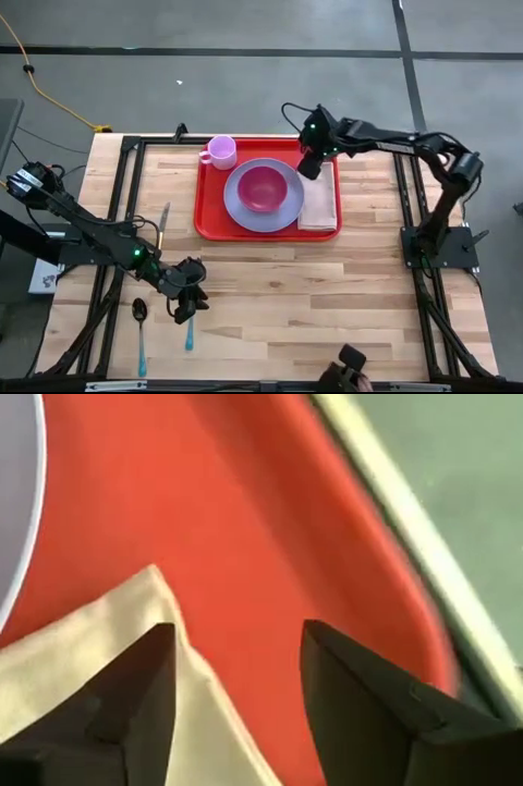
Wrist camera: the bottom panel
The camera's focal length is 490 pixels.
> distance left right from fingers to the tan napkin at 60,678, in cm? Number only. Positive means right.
-5.7
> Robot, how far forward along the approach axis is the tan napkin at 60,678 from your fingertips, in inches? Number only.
2.0
